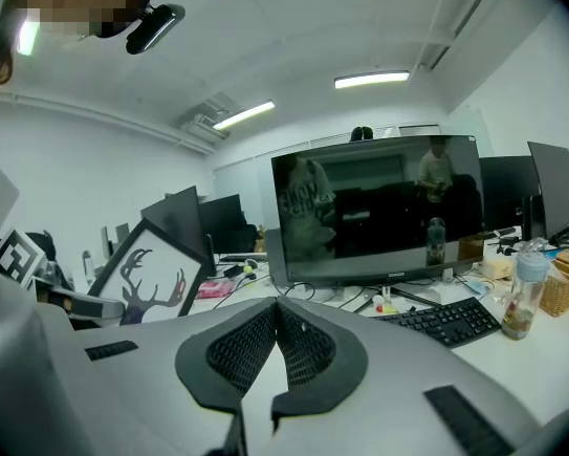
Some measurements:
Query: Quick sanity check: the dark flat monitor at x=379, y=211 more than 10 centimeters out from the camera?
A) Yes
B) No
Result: A
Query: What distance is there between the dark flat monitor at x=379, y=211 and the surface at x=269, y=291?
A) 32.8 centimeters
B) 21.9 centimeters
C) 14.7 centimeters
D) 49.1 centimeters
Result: D
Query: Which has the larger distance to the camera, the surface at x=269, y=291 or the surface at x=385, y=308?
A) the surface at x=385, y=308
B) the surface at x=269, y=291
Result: B
